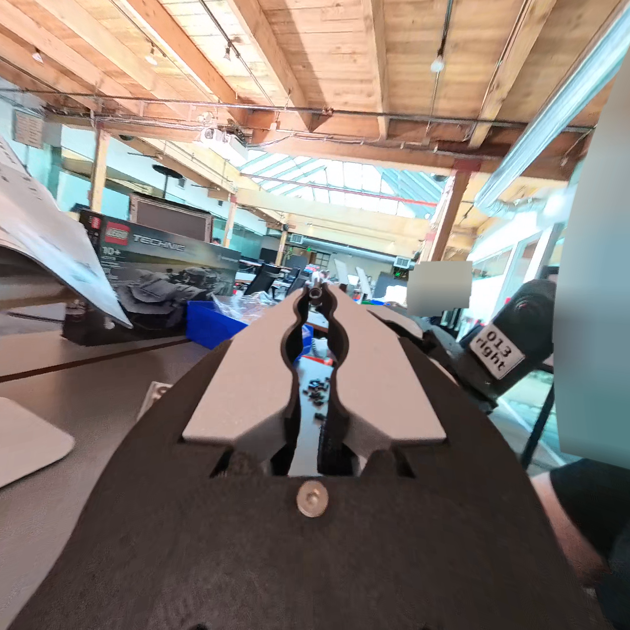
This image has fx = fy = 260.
[INFO] lens-to-spot at pixel (445, 164) distance: 3.78m.
[INFO] measured depth of the spot at pixel (598, 573): 0.28m.
[INFO] depth offset the spot at pixel (146, 74) relative to the worktop at (102, 385): 3.69m.
[INFO] farther from camera (the spot at pixel (99, 429) vs the spot at pixel (484, 128)): The spot at pixel (484, 128).
[INFO] Distance (the spot at pixel (484, 128), the worktop at (102, 385)): 4.35m.
[INFO] viewer distance to the spot at pixel (96, 35): 3.46m.
[INFO] depth to the spot at pixel (466, 381): 0.19m.
